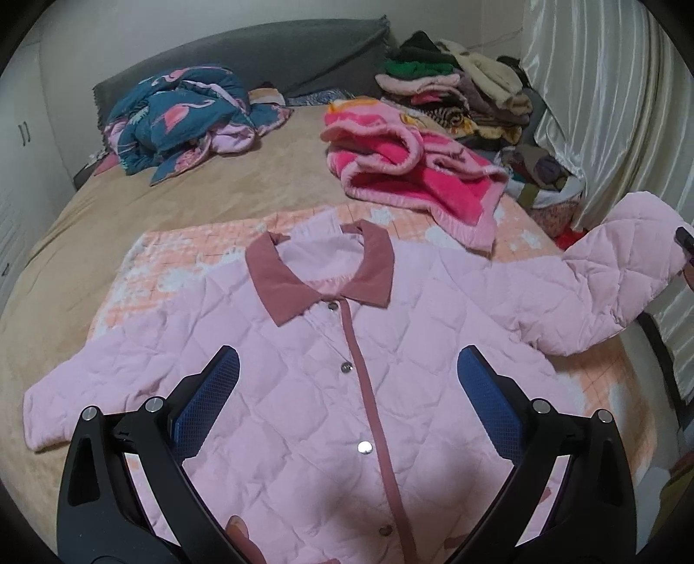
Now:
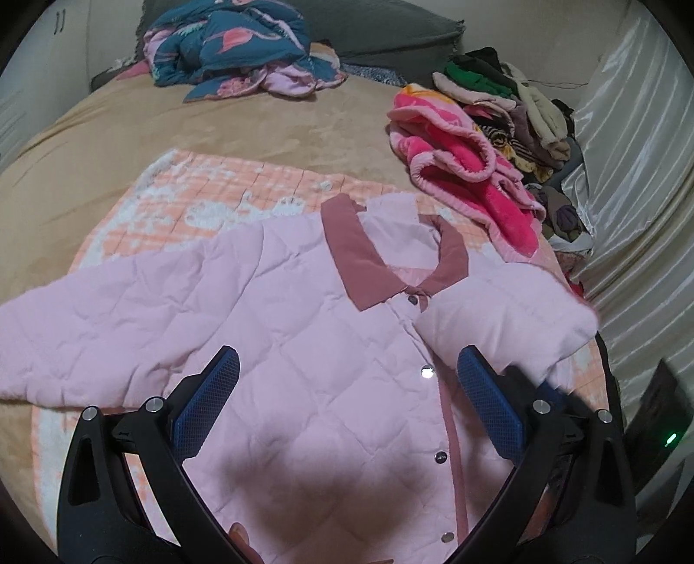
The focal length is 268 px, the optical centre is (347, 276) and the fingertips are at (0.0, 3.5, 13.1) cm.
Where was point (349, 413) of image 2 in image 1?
[272, 412]
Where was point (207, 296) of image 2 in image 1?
[169, 340]
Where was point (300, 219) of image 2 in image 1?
[233, 264]
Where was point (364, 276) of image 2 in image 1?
[279, 297]
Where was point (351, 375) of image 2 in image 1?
[274, 379]
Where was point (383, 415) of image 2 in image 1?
[302, 411]
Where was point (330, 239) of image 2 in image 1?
[252, 274]
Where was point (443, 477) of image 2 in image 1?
[367, 467]
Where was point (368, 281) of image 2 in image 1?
[283, 300]
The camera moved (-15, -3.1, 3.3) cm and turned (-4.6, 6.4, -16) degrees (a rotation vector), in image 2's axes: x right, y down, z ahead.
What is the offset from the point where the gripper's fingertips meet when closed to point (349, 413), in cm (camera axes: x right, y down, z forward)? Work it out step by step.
Same point in image 1: (272, 412)
Lens distortion: too large to triangulate
Depth ≈ 22.7 cm
Right of the camera ≈ 0.2 cm
Down from the camera ≈ 12.8 cm
Offset = (right, down, depth) - fingertips = (0.2, 12.8, 22.7) - (0.0, 3.5, 13.1) = (0.2, 9.3, 9.6) cm
Is that point where the fingertips would close? no
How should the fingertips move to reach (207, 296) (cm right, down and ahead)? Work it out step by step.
Same point in image 1: (169, 340)
Lens distortion: too large to triangulate
Depth ≈ 24.8 cm
Right of the camera ≈ -14.4 cm
Down from the camera ≈ 2.1 cm
Offset = (right, down, depth) - fingertips = (-14.4, 2.1, 24.8) - (0.0, 3.5, 13.1) = (-14.4, -1.4, 11.7) cm
Is that point where the fingertips would close? no
